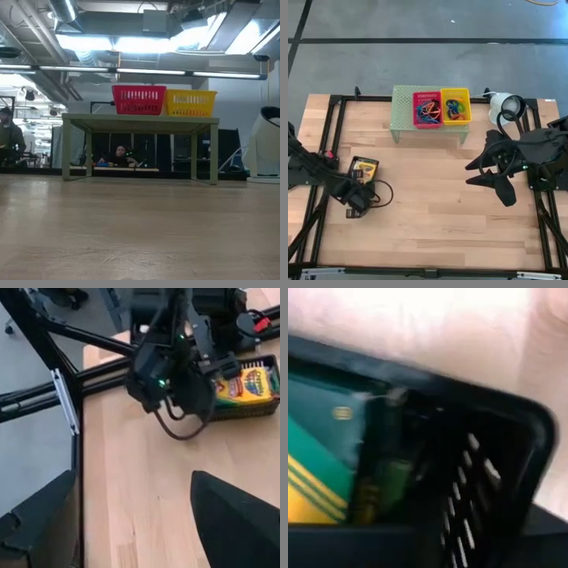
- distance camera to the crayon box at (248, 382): 59.8 cm
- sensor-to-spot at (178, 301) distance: 44.6 cm
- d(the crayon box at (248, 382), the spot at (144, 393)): 22.1 cm
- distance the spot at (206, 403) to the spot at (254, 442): 13.6 cm
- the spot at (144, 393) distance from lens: 48.1 cm
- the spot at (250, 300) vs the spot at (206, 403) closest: the spot at (206, 403)
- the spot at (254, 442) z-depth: 59.6 cm
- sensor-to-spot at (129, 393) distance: 49.7 cm
